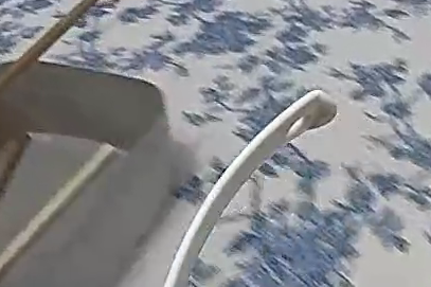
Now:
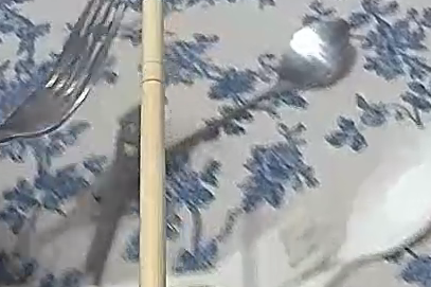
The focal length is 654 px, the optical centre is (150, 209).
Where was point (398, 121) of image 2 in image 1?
out of view
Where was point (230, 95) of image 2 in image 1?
out of view
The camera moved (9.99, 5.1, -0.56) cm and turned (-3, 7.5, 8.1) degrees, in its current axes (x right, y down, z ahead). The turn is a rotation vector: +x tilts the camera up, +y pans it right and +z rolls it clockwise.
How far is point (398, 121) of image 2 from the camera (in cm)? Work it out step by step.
In image 1: out of view, so can't triangulate
Depth ≈ 27.1 cm
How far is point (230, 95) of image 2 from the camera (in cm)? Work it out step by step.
In image 1: out of view, so can't triangulate
Depth ≈ 29.6 cm
